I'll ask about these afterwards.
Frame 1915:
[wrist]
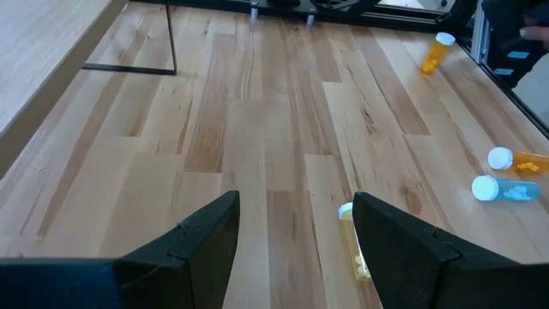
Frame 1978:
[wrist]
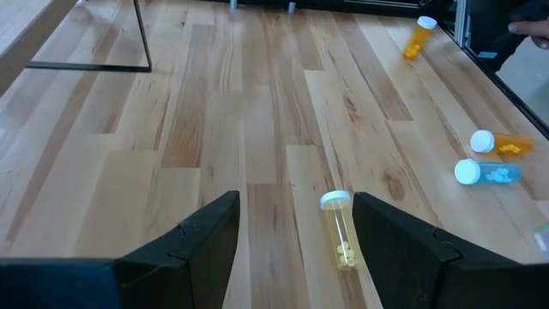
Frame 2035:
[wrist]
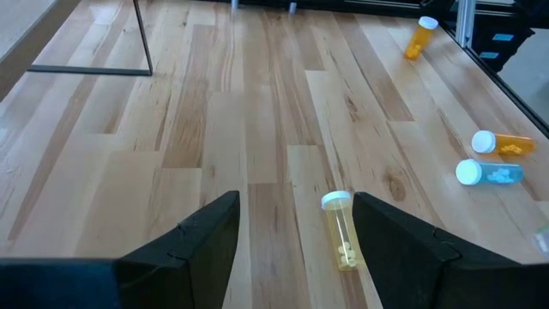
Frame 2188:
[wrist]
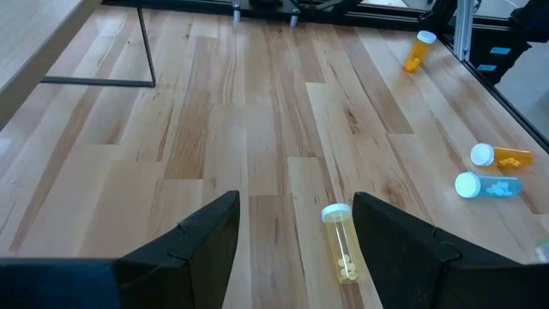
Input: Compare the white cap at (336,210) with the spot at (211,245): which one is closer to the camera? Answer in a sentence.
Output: Of the white cap at (336,210) and the spot at (211,245), the camera is closer to the spot at (211,245).
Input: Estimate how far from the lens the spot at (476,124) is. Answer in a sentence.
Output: Looking through the camera, the spot at (476,124) is about 389 mm away.
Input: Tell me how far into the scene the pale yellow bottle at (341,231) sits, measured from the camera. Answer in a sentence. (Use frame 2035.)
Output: In camera coordinates, the pale yellow bottle at (341,231) has a depth of 247 mm.
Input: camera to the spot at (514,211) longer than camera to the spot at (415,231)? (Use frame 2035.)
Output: yes
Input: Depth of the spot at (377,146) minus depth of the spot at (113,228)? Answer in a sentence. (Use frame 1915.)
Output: The front-to-back separation from the spot at (113,228) back to the spot at (377,146) is 104 mm.
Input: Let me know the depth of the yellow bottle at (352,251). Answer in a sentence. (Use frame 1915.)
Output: The image puts the yellow bottle at (352,251) at a depth of 243 mm.
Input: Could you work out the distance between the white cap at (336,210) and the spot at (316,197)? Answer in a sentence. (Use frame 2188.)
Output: The actual distance between the white cap at (336,210) and the spot at (316,197) is close to 37 mm.
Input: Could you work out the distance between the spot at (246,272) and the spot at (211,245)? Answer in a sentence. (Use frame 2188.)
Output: The spot at (211,245) lies at a distance from the spot at (246,272) of about 168 mm.
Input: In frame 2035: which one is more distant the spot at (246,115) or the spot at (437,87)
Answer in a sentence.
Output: Comparing the spot at (246,115) with the spot at (437,87), the object at greater depth is the spot at (437,87).
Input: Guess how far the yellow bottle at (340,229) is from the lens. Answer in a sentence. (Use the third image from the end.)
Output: Relative to the camera, the yellow bottle at (340,229) sits at a depth of 248 mm.
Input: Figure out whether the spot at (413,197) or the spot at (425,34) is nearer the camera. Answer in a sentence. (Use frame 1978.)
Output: Of the spot at (413,197) and the spot at (425,34), the one nearer the lens is the spot at (413,197).
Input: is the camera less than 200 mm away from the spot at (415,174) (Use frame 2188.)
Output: no
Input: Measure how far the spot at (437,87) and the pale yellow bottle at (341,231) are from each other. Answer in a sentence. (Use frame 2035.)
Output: Going straight from the spot at (437,87) to the pale yellow bottle at (341,231) covers 300 mm.
